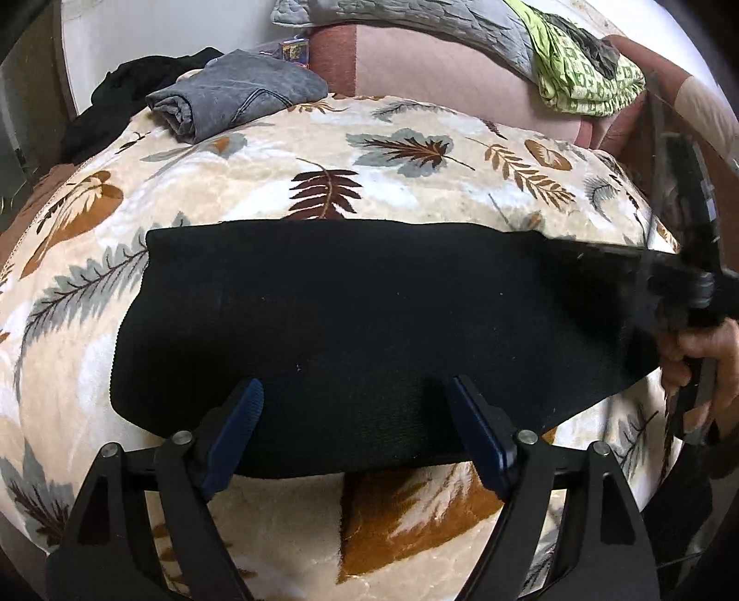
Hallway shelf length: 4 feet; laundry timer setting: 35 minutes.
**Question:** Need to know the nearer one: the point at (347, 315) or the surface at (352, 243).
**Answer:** The nearer one is the point at (347, 315).

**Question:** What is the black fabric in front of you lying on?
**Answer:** It is lying on a cream-colored blanket with a print of brown and gray leaves.

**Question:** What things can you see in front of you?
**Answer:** I can see a black piece of fabric, a leaf-patterned blanket, folded gray fabric, a green patterned cloth, a gray quilted cover, and a hand holding a dark device.

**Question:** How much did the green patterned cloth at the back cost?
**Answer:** I can't tell its price from what I see.

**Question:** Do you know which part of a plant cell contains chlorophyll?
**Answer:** The chloroplast

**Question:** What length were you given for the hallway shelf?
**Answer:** The hallway shelf is 4 feet long.

